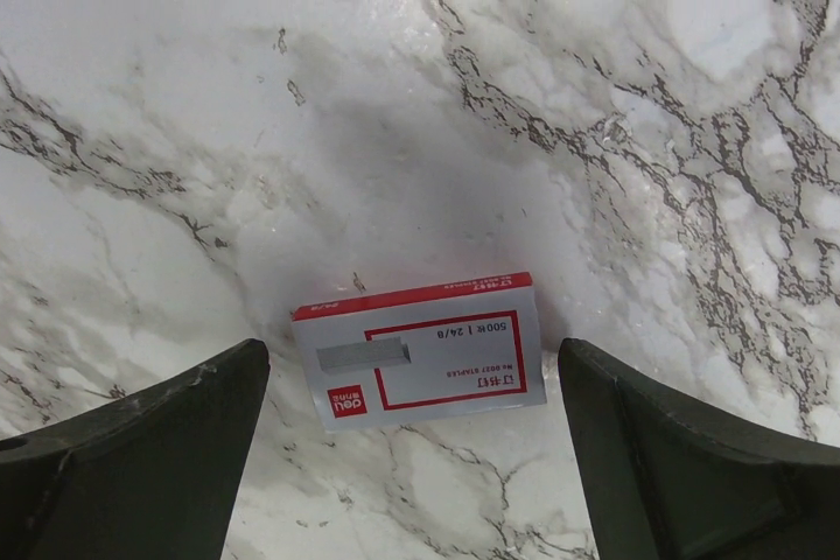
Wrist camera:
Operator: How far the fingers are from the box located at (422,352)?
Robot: Estimated at 5 mm.
